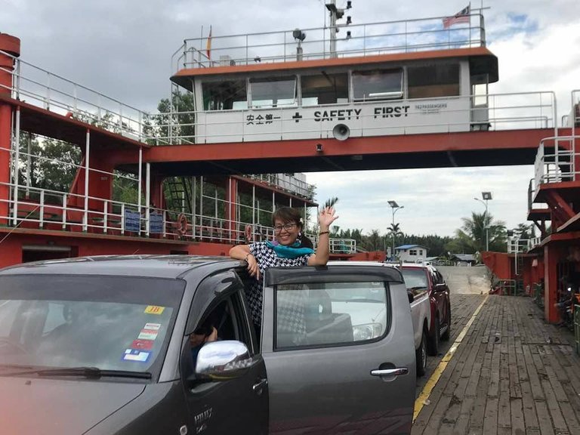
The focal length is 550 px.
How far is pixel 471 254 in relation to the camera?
78.3 m

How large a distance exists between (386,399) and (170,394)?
1495 mm

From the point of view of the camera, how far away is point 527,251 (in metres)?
29.7

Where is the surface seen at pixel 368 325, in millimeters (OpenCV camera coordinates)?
(509, 705, 3553)

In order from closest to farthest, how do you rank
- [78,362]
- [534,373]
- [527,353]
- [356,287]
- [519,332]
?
[78,362]
[356,287]
[534,373]
[527,353]
[519,332]

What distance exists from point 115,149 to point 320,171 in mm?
6721

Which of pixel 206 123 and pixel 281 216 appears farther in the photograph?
pixel 206 123

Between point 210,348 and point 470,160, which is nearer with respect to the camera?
point 210,348

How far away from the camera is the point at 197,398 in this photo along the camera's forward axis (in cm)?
238

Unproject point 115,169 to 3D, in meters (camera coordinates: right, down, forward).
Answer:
(-5.92, -1.62, 18.47)

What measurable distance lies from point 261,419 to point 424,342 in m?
5.95

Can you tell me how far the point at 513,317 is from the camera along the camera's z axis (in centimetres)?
1759

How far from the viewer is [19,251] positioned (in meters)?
11.3

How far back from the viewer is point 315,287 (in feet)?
11.3

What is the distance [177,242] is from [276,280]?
1386 centimetres

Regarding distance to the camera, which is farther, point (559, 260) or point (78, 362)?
point (559, 260)

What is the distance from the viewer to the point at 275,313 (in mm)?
3234

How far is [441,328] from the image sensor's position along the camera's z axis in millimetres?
11242

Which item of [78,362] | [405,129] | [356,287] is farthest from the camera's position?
[405,129]

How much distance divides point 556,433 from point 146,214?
13201 millimetres

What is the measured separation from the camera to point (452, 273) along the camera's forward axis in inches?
2034

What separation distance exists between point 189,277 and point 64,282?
2.02ft

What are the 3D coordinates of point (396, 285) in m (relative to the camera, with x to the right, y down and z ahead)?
(0.69, 0.44, 3.53)
